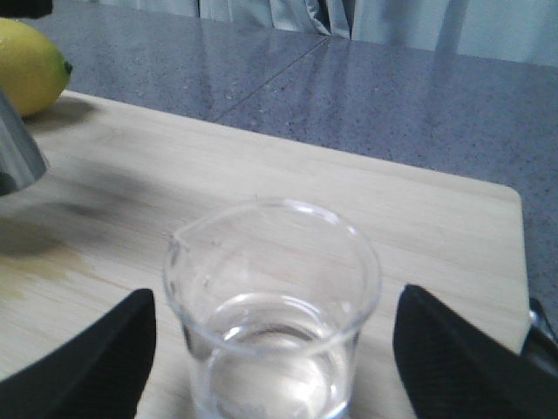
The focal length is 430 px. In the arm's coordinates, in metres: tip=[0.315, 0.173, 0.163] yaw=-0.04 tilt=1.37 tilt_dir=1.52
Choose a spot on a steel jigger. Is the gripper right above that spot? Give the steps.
Steel jigger: at (16, 157)
Going straight down, the gripper lands at: (280, 384)
Gap right in the image ~ -0.104 m
Gap up in the image ~ 0.071 m
Image right, in the arm's axes = (cos(yaw), sin(yaw)) = (cos(-0.04), sin(-0.04)) = (0.999, -0.040)
Image up, in the arm's axes = (-sin(yaw), cos(yaw)) = (0.040, 0.999)
Move = gap right * image right + gap up * image up = -0.104 * (0.999, -0.040) + 0.071 * (0.040, 0.999) = (-0.101, 0.075) m
New position = tip + move = (0.315, 0.173) + (-0.101, 0.075) = (0.214, 0.248) m
Length of the move = sqrt((-0.101)**2 + 0.075**2) = 0.126 m
Lined up (within 0.02 m)? 0.126 >= 0.02, so no
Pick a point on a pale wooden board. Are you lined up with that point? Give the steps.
Pale wooden board: at (418, 219)
Going straight down, the gripper lands at: (280, 384)
Gap right in the image ~ 0.069 m
Gap up in the image ~ 0.087 m
Image right, in the arm's axes = (cos(yaw), sin(yaw)) = (cos(-0.04), sin(-0.04)) = (0.999, -0.040)
Image up, in the arm's axes = (-sin(yaw), cos(yaw)) = (0.040, 0.999)
Move = gap right * image right + gap up * image up = 0.069 * (0.999, -0.040) + 0.087 * (0.040, 0.999) = (0.072, 0.084) m
New position = tip + move = (0.315, 0.173) + (0.072, 0.084) = (0.387, 0.257) m
Length of the move = sqrt(0.072**2 + 0.084**2) = 0.111 m
Lined up (within 0.02 m)? 0.111 >= 0.02, so no
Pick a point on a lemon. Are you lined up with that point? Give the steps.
Lemon: at (30, 65)
Going straight down, the gripper lands at: (280, 384)
Gap right in the image ~ -0.149 m
Gap up in the image ~ 0.183 m
Image right, in the arm's axes = (cos(yaw), sin(yaw)) = (cos(-0.04), sin(-0.04)) = (0.999, -0.040)
Image up, in the arm's axes = (-sin(yaw), cos(yaw)) = (0.040, 0.999)
Move = gap right * image right + gap up * image up = -0.149 * (0.999, -0.040) + 0.183 * (0.040, 0.999) = (-0.142, 0.189) m
New position = tip + move = (0.315, 0.173) + (-0.142, 0.189) = (0.173, 0.362) m
Length of the move = sqrt((-0.142)**2 + 0.189**2) = 0.236 m
Lined up (within 0.02 m)? 0.236 >= 0.02, so no
